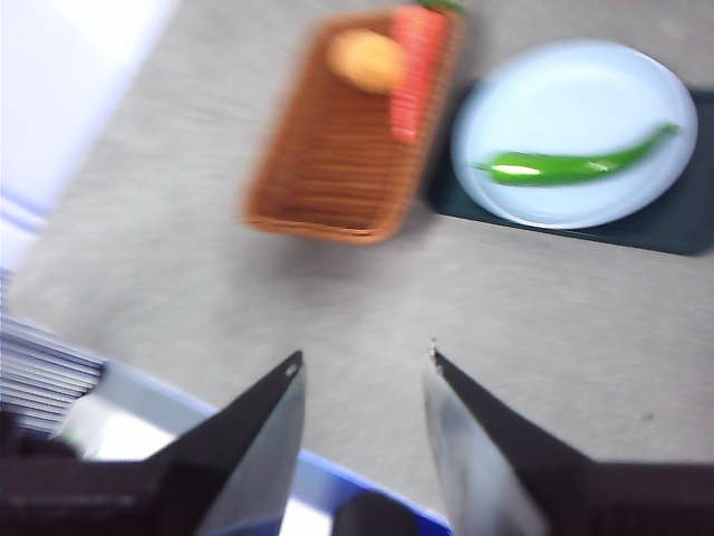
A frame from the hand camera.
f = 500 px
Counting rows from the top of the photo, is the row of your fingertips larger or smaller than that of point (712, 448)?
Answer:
Smaller
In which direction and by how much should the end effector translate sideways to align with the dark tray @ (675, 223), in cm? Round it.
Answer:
Right by 26 cm
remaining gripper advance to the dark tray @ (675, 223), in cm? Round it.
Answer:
Around 29 cm
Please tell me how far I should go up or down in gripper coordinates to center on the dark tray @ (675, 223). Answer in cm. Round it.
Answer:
Down by 5 cm
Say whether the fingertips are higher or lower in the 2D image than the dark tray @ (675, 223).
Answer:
Lower
